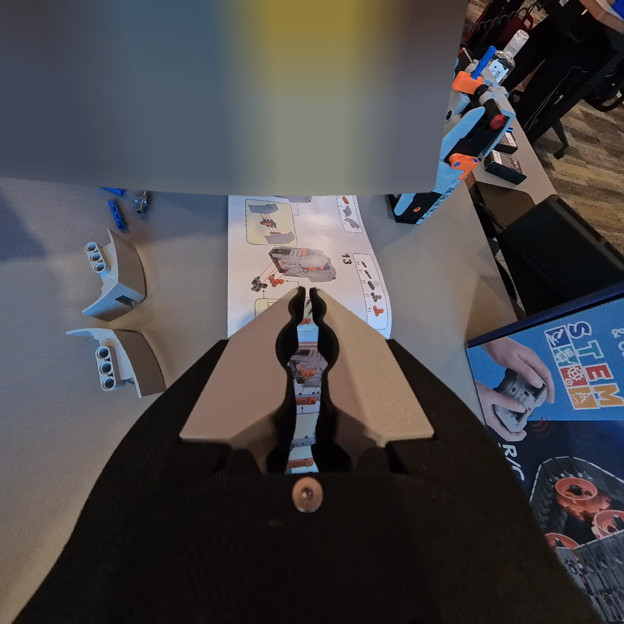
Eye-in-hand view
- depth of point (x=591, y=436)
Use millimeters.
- Estimated at 143 millimeters.
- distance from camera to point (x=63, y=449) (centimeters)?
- Roughly 13.5 centimeters.
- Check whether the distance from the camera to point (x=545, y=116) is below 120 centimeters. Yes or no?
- No.
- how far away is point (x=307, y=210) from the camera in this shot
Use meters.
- Roughly 0.239 meters.
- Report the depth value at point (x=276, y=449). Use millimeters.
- It's roughly 156 millimeters from the lens.
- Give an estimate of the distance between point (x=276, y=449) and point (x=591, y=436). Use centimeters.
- Around 17.5 centimeters, point to point.
